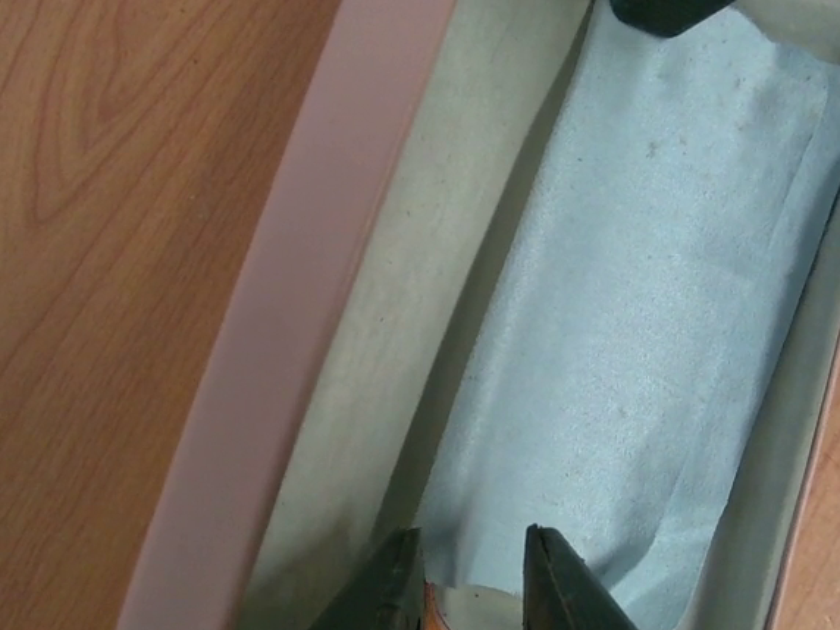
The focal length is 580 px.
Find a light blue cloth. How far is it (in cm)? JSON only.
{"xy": [661, 260], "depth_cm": 13.5}
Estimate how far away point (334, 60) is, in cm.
6.4
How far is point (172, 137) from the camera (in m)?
0.16
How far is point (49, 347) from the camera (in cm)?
15.4
